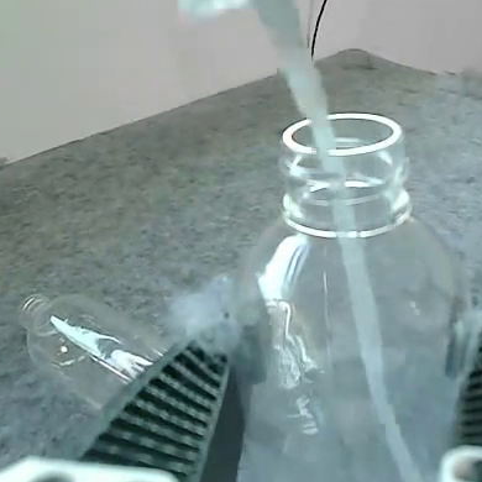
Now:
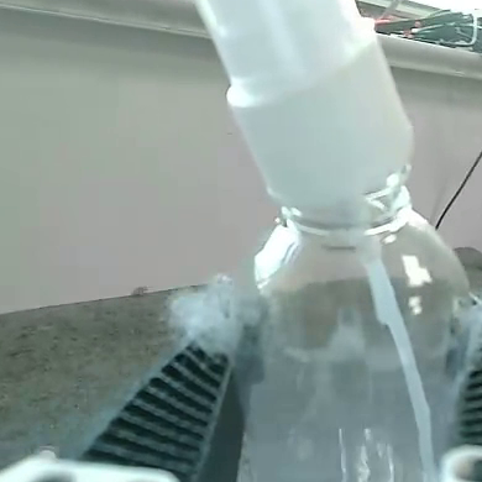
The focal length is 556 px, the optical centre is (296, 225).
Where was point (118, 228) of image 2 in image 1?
out of view
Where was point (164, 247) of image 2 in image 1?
[8, 109]
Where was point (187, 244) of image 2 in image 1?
[34, 100]
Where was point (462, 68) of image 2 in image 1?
out of view
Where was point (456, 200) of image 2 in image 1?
out of view
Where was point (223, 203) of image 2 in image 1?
[61, 44]
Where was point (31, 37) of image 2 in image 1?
out of view
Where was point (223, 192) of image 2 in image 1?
[57, 31]
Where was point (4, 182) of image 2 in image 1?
out of view
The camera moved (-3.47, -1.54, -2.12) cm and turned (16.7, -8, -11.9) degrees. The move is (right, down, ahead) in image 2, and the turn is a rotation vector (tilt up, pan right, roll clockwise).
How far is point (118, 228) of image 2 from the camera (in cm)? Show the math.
Same point in image 1: out of view, so can't triangulate
Depth by eye ~ 47.7 cm
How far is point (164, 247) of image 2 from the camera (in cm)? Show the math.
Same point in image 1: (8, 109)
Lens distortion: small
Corrected for the turn = (8, 109) rotated by (-16.7, 8, 11.9) degrees = (118, 229)
Shift in x = 118 - 164 = -46 px
Pixels from centre = 118 - 296 = -178 px
Depth = (focal length * move right - pixels from centre * move ahead) / shift = (556 * (-3.47) - (-178) * (-2.12)) / (-46) = (-1929.32 - 377.36) / (-46) = -2306.68 / (-46) = 50.1 cm
